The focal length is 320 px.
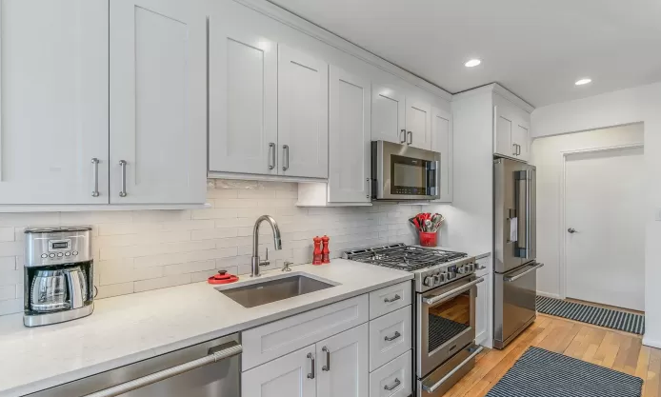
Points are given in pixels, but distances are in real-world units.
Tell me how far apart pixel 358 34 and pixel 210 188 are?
1.41 m

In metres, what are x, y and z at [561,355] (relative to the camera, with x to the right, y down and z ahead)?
(2.10, 1.43, 2.93)

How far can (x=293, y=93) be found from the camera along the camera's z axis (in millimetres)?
1934

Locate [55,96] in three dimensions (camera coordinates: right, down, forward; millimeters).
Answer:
(-1003, -373, 1193)

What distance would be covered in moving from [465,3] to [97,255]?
2.33m

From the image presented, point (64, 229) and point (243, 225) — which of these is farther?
point (243, 225)

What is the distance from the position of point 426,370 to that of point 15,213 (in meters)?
2.40

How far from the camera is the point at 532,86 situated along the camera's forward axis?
123 inches

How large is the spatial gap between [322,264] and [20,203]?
1.69 m

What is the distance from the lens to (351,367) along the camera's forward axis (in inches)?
69.9

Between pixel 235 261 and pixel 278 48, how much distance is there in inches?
51.4

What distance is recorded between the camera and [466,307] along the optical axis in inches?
102

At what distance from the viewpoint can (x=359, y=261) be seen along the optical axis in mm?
2522

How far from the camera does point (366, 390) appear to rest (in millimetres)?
1847

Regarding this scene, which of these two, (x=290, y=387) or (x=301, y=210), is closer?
(x=290, y=387)

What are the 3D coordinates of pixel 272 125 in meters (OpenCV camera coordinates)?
(-0.32, -0.41, 1.83)

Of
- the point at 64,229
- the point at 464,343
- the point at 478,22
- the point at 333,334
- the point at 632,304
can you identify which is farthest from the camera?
the point at 632,304

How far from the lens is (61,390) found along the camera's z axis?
37.3 inches

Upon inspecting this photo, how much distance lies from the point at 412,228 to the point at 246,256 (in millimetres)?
1945

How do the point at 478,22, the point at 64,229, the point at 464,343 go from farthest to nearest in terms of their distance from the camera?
the point at 464,343 > the point at 478,22 > the point at 64,229

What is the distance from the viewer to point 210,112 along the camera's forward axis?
1.58 meters

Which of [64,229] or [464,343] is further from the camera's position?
[464,343]

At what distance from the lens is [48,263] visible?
1.25 m
